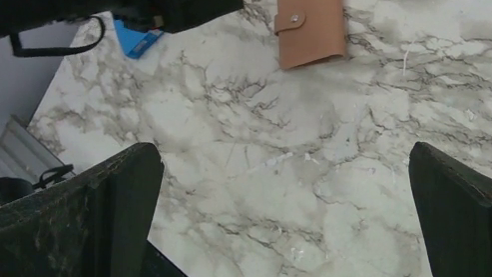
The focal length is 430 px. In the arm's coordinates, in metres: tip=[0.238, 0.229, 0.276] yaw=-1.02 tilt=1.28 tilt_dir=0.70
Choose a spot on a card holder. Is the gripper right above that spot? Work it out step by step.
Card holder: pixel (311, 19)
Spot straight below the gripper: (436, 218)
Error right in the image ≈ -0.098 m
Error up in the image ≈ 0.206 m
Image right, in the arm's axes = (cos(yaw), sin(yaw)) = (cos(-1.02), sin(-1.02)) = (0.523, -0.852)
Image up, in the arm's axes = (-sin(yaw), cos(yaw)) = (0.852, 0.523)
Move = error right × image right + error up × image up = -0.098 × (0.523, -0.852) + 0.206 × (0.852, 0.523) = (0.124, 0.191) m
New position = tip + move = (0.238, 0.229) + (0.124, 0.191) = (0.362, 0.420) m
Distance to move = √(0.124² + 0.191²) = 0.228 m
Lined up (within 0.02 m)? 0.228 ≥ 0.02, so no
